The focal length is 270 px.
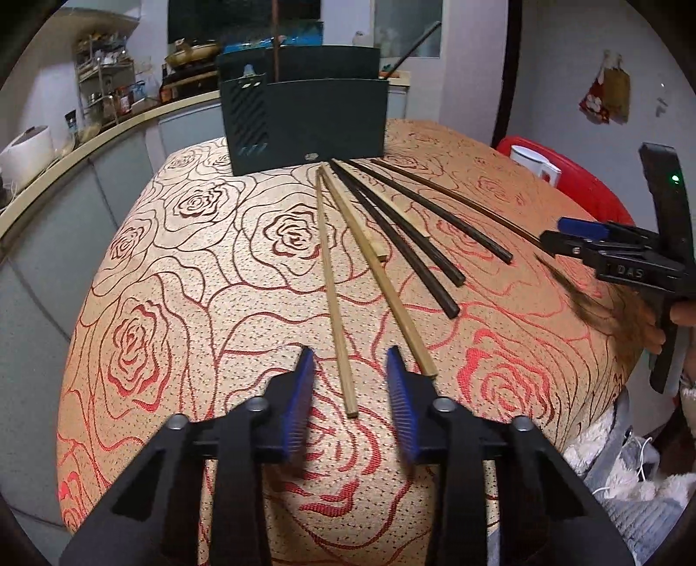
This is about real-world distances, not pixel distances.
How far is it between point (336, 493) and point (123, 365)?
0.14m

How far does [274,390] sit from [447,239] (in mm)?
177

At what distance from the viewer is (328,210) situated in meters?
0.23

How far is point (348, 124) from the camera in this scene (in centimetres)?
29.4

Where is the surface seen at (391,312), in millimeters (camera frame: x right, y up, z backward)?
(26, -14, -153)

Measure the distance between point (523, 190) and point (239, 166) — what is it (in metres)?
0.39

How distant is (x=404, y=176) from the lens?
0.959 ft

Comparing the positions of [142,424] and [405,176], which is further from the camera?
[405,176]

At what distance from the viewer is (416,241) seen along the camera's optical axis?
19.8 centimetres

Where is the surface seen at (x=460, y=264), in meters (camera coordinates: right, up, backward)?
(0.083, 0.018, -0.184)

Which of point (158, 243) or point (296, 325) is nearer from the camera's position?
point (296, 325)

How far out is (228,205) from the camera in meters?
0.24

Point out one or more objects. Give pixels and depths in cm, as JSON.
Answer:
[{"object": "dark green utensil holder", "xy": [305, 117], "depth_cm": 27.2}, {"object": "rose-patterned tablecloth", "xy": [183, 278], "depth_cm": 16.9}, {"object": "light wooden chopstick", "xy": [330, 287], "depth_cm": 16.5}]

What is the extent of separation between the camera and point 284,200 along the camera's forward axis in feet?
0.80

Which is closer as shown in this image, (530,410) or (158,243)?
(530,410)

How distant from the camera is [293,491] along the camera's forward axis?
85mm

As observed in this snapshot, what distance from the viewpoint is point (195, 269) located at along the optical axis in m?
0.17

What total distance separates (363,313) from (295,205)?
0.454 ft
